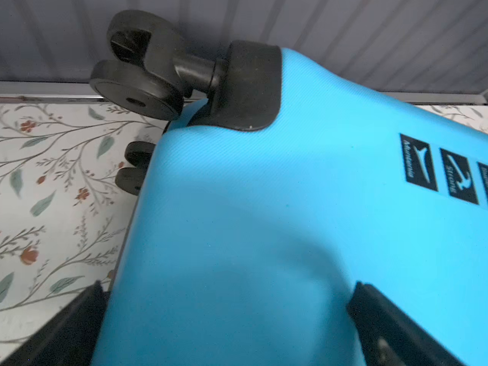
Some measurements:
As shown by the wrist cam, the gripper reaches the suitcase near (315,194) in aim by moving up.
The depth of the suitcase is 11.1 centimetres.
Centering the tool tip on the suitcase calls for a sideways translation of 3.9 centimetres to the right.
